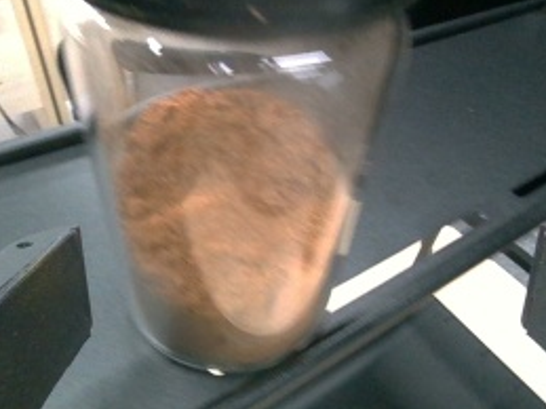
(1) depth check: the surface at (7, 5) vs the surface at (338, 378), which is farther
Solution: surface at (7, 5)
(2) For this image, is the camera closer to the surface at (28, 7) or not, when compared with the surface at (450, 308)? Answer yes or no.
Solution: no
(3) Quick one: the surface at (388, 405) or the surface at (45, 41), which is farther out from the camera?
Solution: surface at (45, 41)
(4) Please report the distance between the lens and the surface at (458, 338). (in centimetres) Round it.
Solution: 47
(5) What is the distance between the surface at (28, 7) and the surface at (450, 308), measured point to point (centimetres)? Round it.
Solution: 192
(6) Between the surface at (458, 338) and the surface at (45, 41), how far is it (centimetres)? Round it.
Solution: 197
